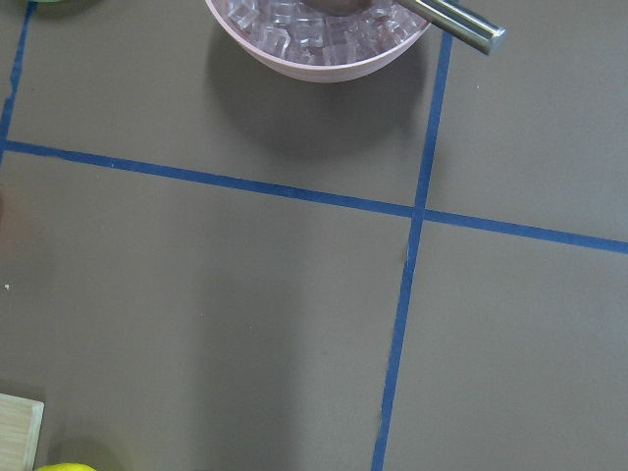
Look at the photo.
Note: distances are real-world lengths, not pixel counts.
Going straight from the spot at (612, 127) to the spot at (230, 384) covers 42.0 cm.
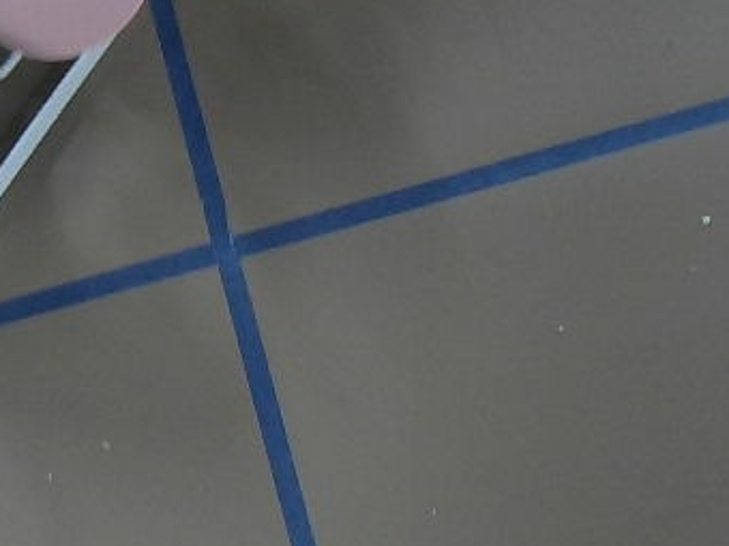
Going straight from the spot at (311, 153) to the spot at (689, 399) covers 18.7 cm.
